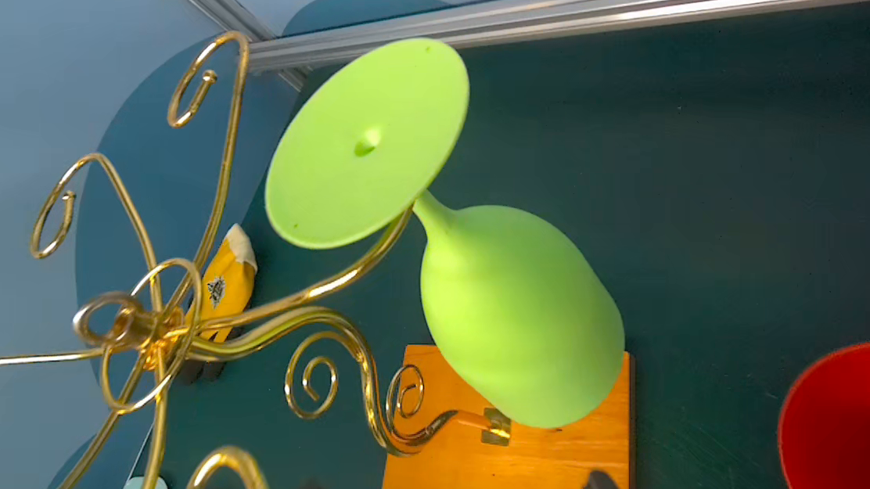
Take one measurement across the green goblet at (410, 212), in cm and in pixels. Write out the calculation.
Actual size ≈ 17.3 cm
Edges: (327, 80), (545, 427)
Apparent size = √((545 − 327)² + (427 − 80)²) = 410 px
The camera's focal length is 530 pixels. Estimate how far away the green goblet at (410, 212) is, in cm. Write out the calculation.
Distance from the camera = focal length × actual size ÷ apparent size = 530 × 17.3 ÷ 410 = 22.4 cm
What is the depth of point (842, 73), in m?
0.420
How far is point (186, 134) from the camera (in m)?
0.795
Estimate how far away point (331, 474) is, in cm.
52.3
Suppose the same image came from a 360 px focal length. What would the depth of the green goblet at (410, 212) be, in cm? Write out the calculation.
Distance from the camera = focal length × actual size ÷ apparent size = 360 × 17.3 ÷ 410 = 15.2 cm
